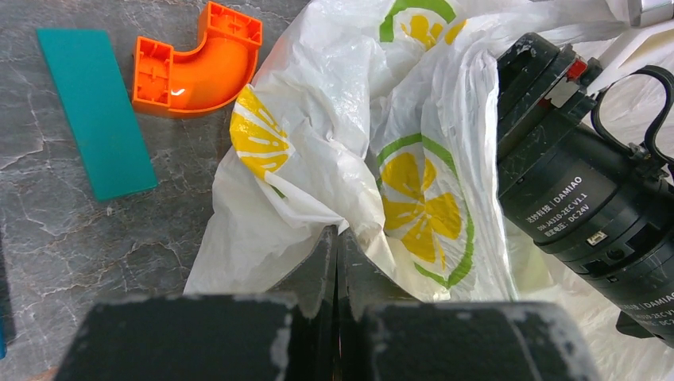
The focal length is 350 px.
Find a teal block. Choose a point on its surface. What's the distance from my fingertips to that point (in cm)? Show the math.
Where the fingertips would meet: at (338, 234), depth ≈ 14.9 cm
Teal block: at (78, 53), depth ≈ 14.9 cm
Ahead = object depth - fingertip depth = 14.9 - 14.9 = 0.0 cm
Right of the fingertips ≈ -11.3 cm
Down from the fingertips ≈ -7.9 cm
Total distance = sqrt(ahead^2 + right^2 + down^2) = sqrt(0.0^2 + (-11.3)^2 + (-7.9)^2) = 13.8 cm
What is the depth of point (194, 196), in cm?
18.6
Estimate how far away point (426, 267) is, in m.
0.155
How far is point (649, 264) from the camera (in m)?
0.139
